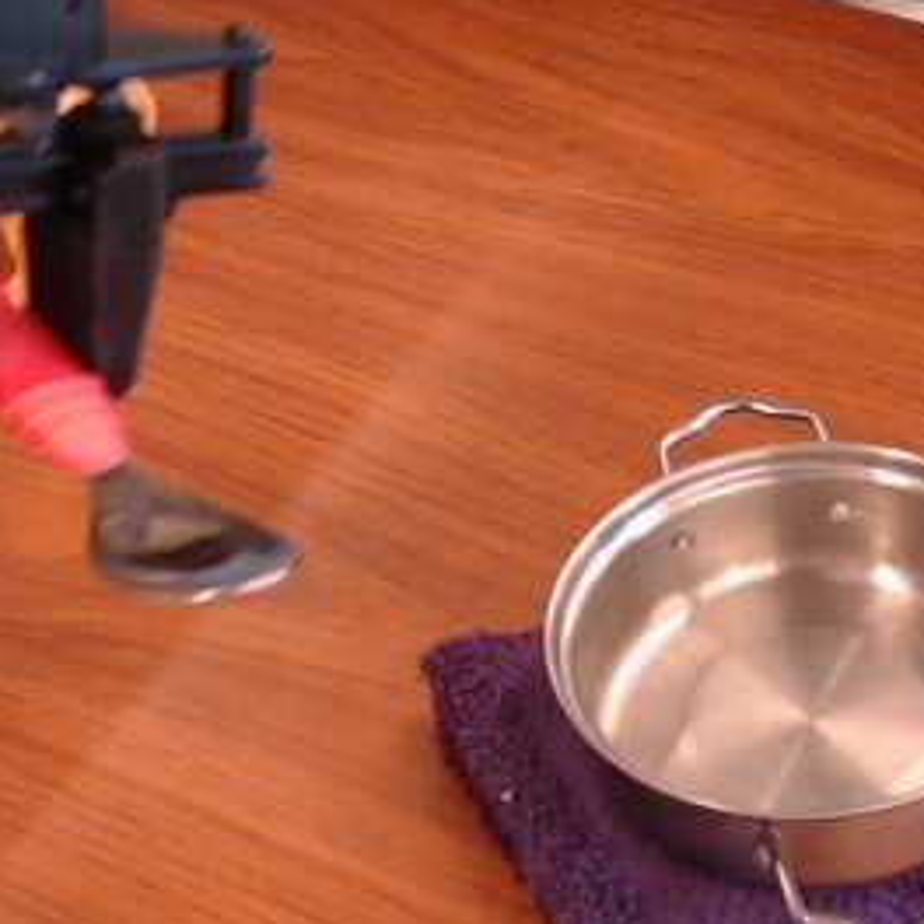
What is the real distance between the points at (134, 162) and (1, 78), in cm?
2.9
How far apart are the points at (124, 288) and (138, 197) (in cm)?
1.8
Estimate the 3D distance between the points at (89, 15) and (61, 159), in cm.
2.8
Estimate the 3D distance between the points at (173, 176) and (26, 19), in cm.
4.0
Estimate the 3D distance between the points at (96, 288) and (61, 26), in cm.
5.1
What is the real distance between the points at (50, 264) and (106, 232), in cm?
2.9
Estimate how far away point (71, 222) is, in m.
0.40
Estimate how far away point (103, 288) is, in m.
0.39
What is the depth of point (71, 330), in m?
0.41
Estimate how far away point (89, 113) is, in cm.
39.2
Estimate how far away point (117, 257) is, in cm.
38.9
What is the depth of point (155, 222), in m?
0.39
